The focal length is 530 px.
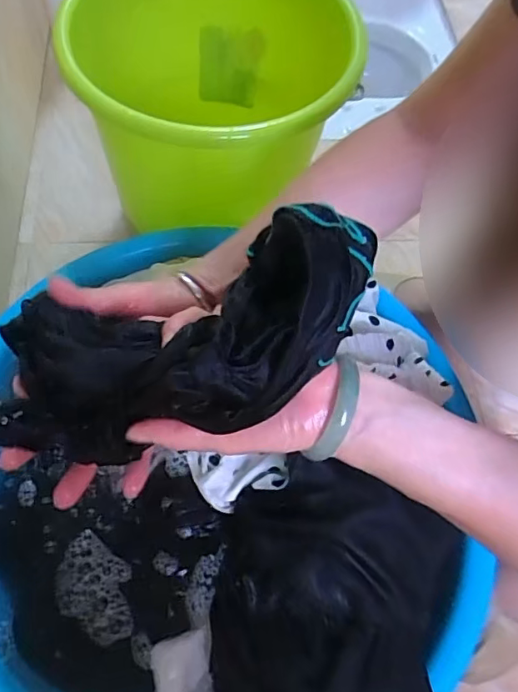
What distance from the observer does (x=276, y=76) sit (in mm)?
732

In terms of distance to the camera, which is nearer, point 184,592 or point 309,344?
point 309,344

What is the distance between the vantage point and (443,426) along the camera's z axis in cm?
31.5

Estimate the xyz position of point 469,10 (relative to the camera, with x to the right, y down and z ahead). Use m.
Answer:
(0.419, -0.676, 1.056)

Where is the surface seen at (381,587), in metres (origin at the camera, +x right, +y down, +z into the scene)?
(0.089, 0.177, 0.415)

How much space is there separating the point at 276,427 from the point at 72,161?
0.676 meters

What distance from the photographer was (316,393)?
0.316 metres

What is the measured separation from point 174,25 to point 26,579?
0.622 meters

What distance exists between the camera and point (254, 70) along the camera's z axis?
0.718 metres

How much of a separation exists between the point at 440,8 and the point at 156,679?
1.214 m

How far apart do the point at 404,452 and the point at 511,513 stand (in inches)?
2.40

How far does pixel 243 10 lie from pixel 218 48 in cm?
5.5

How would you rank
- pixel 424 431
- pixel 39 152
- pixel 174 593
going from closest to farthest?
pixel 424 431 → pixel 174 593 → pixel 39 152

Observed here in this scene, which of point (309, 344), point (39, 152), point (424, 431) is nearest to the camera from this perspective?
point (309, 344)

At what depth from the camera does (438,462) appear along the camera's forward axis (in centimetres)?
30.8

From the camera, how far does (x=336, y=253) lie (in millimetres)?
283

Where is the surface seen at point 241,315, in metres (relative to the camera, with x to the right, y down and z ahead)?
(-0.011, -0.018, 0.303)

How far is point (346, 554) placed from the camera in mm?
422

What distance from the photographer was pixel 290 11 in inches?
26.28

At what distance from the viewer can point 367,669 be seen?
0.394 meters

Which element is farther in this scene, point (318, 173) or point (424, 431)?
point (318, 173)

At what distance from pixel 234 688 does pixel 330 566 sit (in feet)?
0.367

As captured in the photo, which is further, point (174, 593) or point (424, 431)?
point (174, 593)
